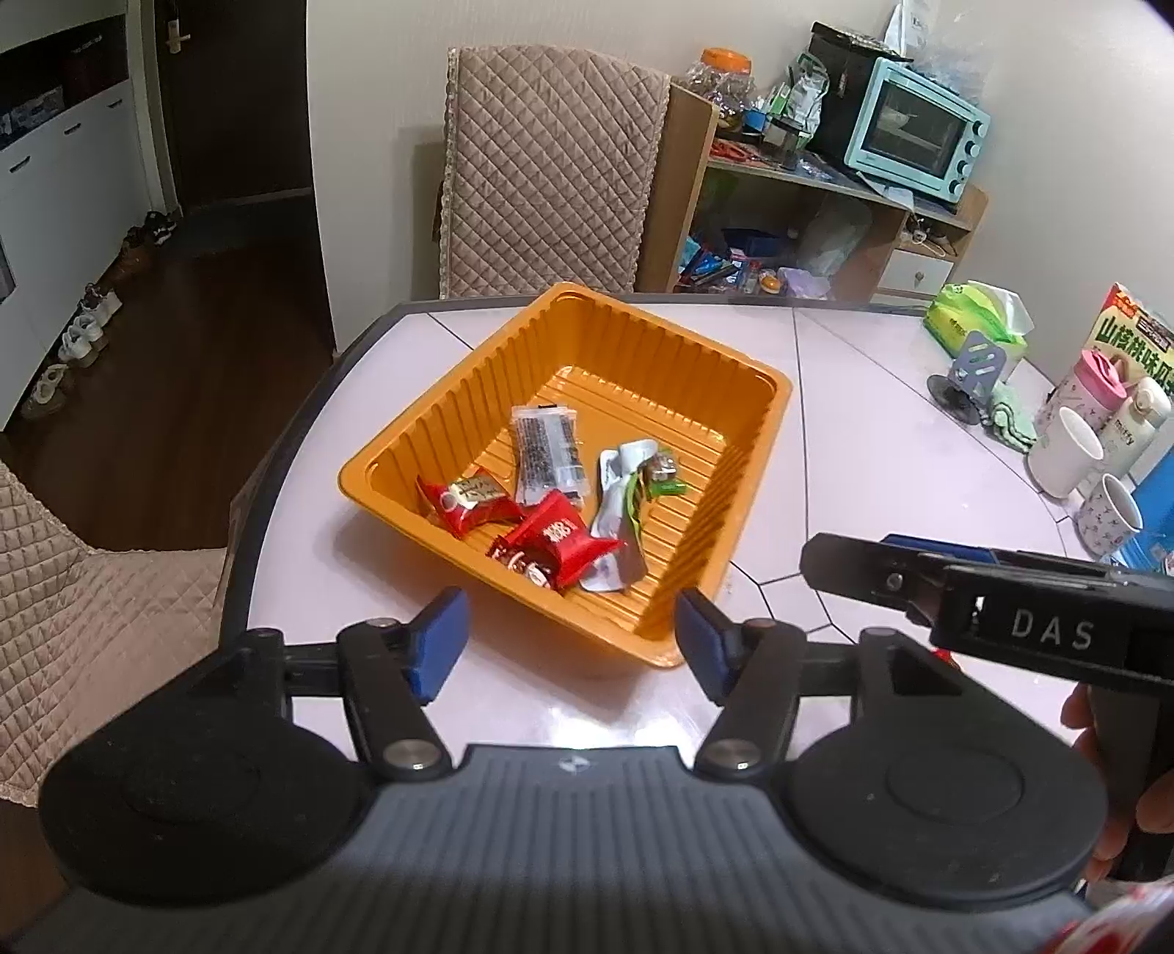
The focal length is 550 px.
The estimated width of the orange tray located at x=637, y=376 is 0.214 m.
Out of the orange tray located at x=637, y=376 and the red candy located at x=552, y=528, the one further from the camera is the orange tray.
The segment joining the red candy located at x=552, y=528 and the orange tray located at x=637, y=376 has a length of 0.185 m.
